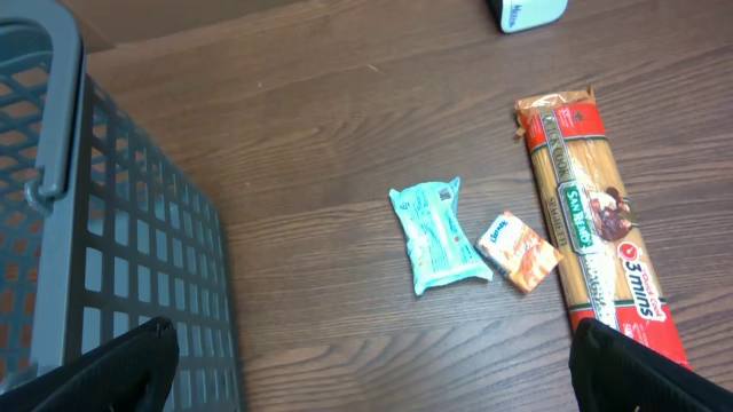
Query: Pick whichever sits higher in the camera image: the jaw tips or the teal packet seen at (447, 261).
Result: The teal packet seen at (447, 261).
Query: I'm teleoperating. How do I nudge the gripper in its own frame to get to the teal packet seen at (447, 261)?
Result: Right: 8.3 cm, down: 15.2 cm, forward: 25.6 cm.
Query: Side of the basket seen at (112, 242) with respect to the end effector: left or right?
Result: Left.
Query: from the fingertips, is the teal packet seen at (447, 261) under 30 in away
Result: Yep.
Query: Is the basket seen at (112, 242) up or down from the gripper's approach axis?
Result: Down.
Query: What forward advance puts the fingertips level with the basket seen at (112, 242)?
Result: 13.2 cm.
